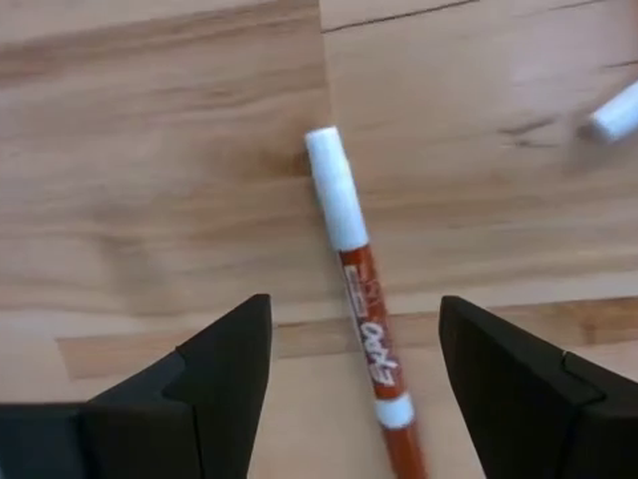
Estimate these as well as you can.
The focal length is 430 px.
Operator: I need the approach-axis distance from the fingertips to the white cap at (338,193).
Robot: 15 millimetres
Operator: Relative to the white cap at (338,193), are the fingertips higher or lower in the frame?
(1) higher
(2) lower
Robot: (2)
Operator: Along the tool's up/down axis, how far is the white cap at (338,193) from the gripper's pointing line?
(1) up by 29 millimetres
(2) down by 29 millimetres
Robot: (1)
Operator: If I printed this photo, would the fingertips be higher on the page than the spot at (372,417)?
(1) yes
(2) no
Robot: (1)
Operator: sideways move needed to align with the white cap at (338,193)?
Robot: Left by 6 millimetres
